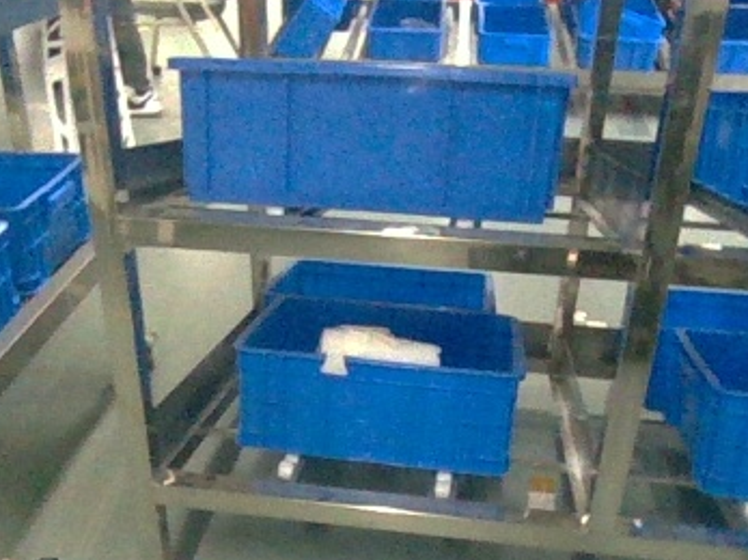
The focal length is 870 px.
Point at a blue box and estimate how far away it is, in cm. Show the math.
Pixel: (440, 141)
Edge pixels: (183, 131), (560, 146)
Apparent size = sqrt((560 - 183)^2 + (146 - 131)^2) = 377 px
Physical size ≈ 45.4 cm
Distance = focal length * physical size / apparent size = 870 * 45.4 / 377 = 104.8 cm
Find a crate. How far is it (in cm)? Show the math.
Pixel: (389, 414)
Edge pixels: (239, 370), (516, 397)
Apparent size = sqrt((516 - 239)^2 + (397 - 370)^2) = 278 px
Physical size ≈ 40.8 cm
Distance = focal length * physical size / apparent size = 870 * 40.8 / 278 = 127.7 cm
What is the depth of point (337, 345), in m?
1.279
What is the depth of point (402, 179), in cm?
105.1
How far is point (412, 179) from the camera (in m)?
1.049
